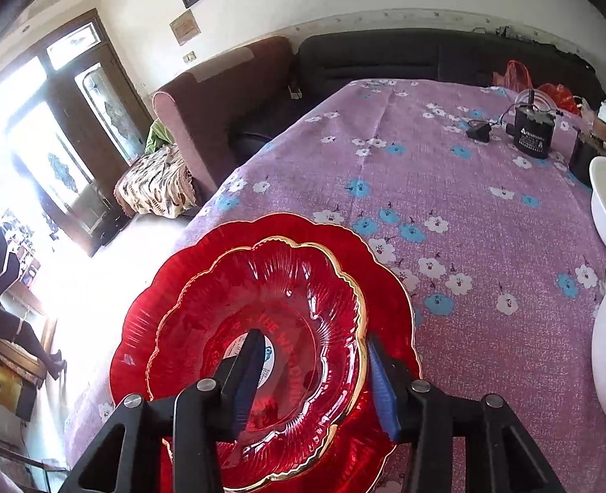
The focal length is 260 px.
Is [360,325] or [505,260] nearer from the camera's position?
[360,325]

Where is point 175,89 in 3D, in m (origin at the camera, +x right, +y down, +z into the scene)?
(-0.568, -0.709, 0.890)

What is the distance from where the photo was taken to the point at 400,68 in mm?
1020

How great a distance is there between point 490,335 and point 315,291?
0.396 feet

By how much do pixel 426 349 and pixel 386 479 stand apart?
85 mm

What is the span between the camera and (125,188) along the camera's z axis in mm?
1864

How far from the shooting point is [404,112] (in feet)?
1.161

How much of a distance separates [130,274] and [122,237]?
0.700m

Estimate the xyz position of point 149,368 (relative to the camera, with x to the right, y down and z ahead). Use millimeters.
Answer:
(-114, 86, 149)

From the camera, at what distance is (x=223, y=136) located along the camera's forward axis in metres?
1.207

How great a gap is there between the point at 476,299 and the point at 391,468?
0.124 metres

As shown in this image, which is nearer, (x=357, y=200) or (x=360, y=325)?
(x=360, y=325)

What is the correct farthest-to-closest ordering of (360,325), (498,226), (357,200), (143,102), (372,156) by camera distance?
(143,102) > (372,156) > (357,200) > (498,226) > (360,325)

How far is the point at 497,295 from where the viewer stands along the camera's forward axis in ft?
0.464

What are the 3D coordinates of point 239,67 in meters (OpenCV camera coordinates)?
(-0.343, -0.971, 1.112)

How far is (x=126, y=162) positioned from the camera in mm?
2344

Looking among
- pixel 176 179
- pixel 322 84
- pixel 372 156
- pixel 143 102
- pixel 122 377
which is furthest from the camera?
pixel 143 102

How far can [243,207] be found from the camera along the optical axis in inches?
10.57

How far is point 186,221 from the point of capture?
1.775 metres

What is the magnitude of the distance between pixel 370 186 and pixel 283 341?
0.169 m

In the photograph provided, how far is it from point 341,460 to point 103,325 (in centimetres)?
200.8

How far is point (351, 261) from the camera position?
14.3 cm

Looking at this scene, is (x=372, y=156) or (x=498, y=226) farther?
(x=372, y=156)
